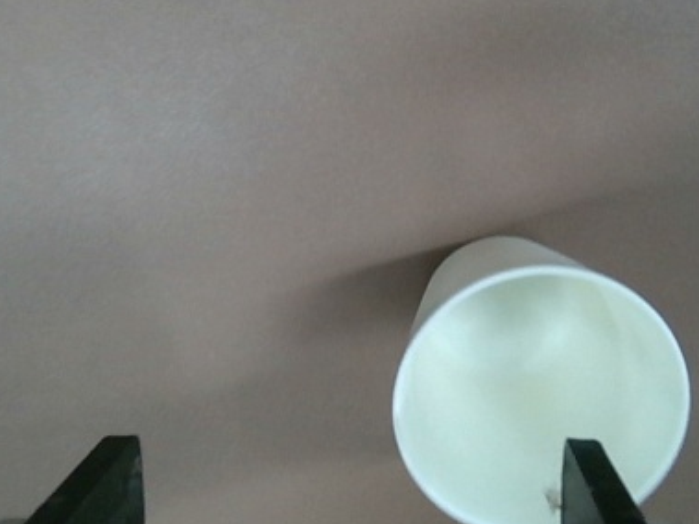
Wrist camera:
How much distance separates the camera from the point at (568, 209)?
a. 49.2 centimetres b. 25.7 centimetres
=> b
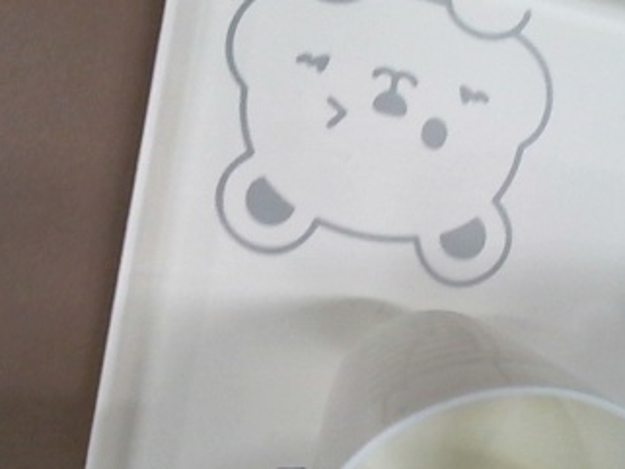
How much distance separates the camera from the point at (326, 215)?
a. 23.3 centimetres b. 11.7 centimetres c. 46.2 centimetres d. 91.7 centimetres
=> a
